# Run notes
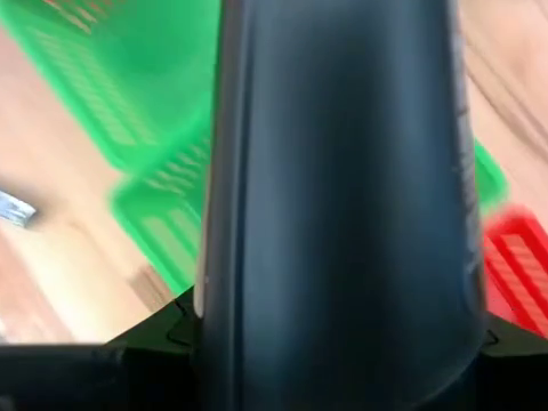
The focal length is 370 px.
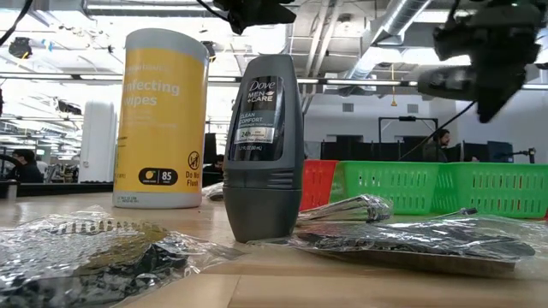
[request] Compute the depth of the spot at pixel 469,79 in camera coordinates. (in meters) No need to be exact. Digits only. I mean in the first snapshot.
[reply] 0.22
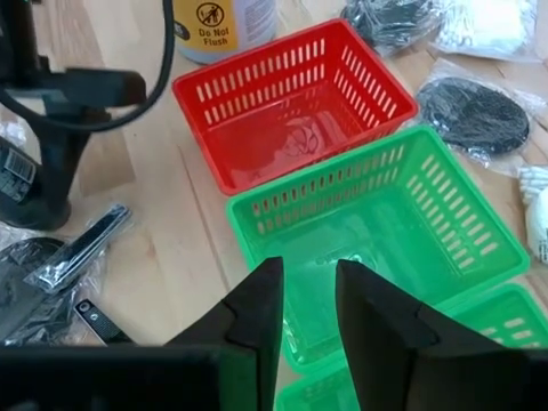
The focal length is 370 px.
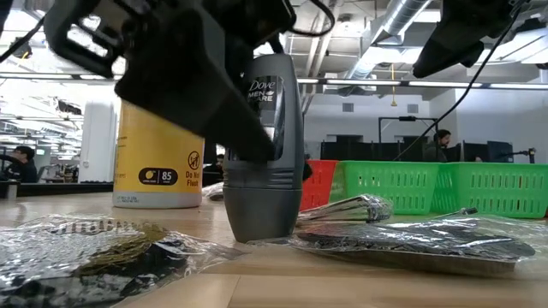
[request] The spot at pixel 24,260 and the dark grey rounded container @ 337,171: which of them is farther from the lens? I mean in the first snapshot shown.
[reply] spot at pixel 24,260
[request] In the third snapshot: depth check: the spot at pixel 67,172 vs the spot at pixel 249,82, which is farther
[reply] spot at pixel 249,82
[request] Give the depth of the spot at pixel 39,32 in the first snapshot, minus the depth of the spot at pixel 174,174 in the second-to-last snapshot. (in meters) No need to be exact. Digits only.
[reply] -0.12
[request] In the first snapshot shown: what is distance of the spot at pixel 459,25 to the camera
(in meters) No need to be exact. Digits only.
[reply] 0.21
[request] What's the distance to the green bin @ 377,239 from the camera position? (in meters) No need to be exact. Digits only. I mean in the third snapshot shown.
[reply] 0.28
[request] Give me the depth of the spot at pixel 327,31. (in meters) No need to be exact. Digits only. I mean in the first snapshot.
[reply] 0.06
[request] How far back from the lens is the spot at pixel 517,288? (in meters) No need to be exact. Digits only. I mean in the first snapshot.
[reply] 0.18
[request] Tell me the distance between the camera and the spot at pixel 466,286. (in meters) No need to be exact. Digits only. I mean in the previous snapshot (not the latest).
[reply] 0.26
